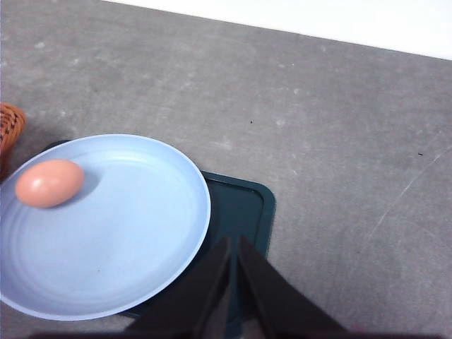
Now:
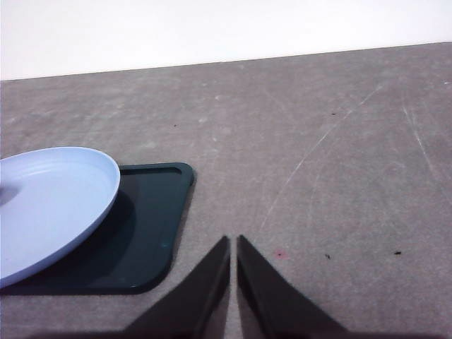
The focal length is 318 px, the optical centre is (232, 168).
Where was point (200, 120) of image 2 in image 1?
[277, 122]
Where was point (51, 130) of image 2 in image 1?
[121, 91]
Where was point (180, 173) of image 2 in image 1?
[261, 200]
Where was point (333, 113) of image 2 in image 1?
[420, 153]
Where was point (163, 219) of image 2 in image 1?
hidden
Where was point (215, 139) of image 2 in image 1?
[294, 155]
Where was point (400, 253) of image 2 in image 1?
out of view
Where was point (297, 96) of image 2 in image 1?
[383, 115]
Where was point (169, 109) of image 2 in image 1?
[244, 95]
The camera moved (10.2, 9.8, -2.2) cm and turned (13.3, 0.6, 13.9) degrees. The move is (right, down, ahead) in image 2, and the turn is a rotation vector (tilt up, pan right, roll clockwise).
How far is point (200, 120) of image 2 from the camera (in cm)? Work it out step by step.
Same point in image 1: (277, 122)
Lens distortion: small
Without the rotation = (277, 122) rotated by (-13.3, -0.6, -13.9) degrees = (270, 187)
Disparity in x = 270 − 200 = 70 px
Pixels from centre = 270 − 232 = 38 px
Depth = (focal length × move right − pixels from centre × move ahead) / disparity = (318 × 10.2 − 38 × (-2.2)) / 70 = (3243.6 − (-83.6)) / 70 = 3327.2 / 70 = 47.5 cm
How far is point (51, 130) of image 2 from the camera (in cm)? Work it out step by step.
Same point in image 1: (121, 91)
Lens distortion: small
Without the rotation = (121, 91) rotated by (-13.3, -0.6, -13.9) degrees = (113, 194)
Disparity in y = 194 − 130 = 64 px
Pixels from centre = 194 − 168 = 26 px
Depth = (focal length × move down − pixels from centre × move ahead) / disparity = (318 × 9.8 − 26 × (-2.2)) / 64 = (3116.4 − (-57.2)) / 64 = 3173.6 / 64 = 49.6 cm
